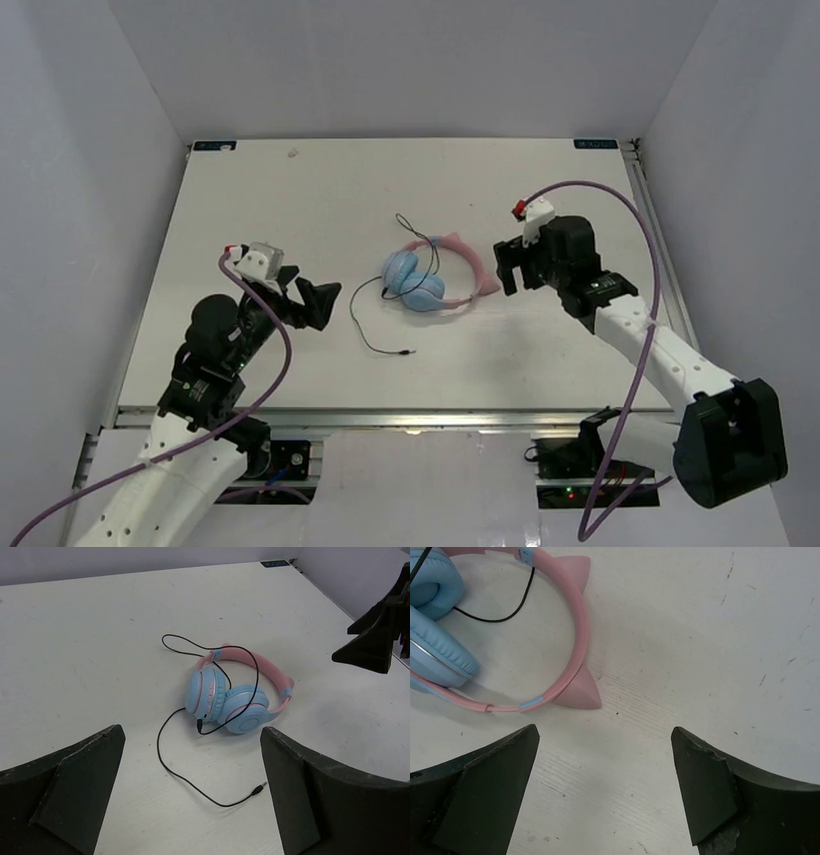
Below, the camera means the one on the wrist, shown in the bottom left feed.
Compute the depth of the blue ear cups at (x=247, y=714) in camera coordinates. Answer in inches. 14.8 inches
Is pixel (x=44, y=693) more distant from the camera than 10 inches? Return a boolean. True
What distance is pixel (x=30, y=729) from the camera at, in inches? 14.6 inches
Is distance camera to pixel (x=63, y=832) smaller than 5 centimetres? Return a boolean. False
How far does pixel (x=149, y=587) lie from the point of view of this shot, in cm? 60.9 centimetres
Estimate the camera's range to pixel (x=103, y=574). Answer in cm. 61.3 centimetres
